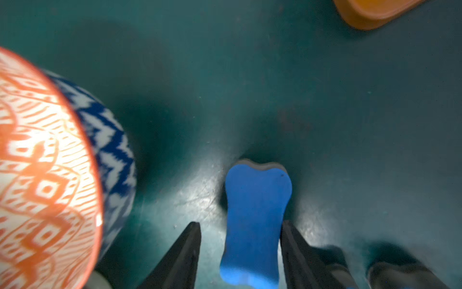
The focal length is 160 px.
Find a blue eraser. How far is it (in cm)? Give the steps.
Location: (257, 185)
Edge pixels: (227, 221), (281, 227)
Size in pixels = √((281 − 227)² + (227 − 221)²) = 54 px
Physical size ≈ 3.0 cm
Distance from the camera = focal length × physical size / size in pixels = 160 × 3.0 / 54 = 8.9 cm
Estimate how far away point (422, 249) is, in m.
0.103
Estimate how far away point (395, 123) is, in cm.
9.9
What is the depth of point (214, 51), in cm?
11.0
